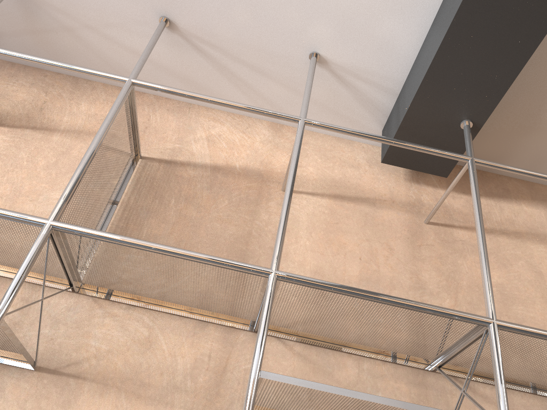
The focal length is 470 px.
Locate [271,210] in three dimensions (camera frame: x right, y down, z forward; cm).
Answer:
(-1, 2, 175)

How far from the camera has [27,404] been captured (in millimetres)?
1248

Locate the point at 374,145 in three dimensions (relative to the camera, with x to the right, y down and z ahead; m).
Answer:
(0.44, -0.25, 2.04)

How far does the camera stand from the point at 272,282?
115 cm

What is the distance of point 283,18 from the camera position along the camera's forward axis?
1.65 m

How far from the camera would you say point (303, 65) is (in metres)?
1.79

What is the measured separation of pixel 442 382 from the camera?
1.46 metres

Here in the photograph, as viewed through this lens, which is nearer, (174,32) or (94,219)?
(94,219)

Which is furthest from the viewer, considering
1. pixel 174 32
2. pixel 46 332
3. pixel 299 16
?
pixel 174 32

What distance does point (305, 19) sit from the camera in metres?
1.64

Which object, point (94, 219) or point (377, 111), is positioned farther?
point (377, 111)

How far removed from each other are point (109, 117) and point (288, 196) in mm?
579

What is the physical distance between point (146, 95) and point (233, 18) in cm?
56

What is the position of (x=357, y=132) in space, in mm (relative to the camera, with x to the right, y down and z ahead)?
(270, -231, 1521)

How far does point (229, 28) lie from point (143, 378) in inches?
47.5

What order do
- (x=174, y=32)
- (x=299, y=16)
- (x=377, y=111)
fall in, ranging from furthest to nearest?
(x=377, y=111), (x=174, y=32), (x=299, y=16)

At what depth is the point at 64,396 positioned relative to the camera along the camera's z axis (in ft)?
4.18

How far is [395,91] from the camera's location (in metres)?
1.81

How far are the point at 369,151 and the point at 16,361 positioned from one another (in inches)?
58.1

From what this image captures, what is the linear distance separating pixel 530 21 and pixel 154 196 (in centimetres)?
131

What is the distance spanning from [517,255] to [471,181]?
52cm

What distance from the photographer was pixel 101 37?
184 centimetres

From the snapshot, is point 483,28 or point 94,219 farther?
point 94,219
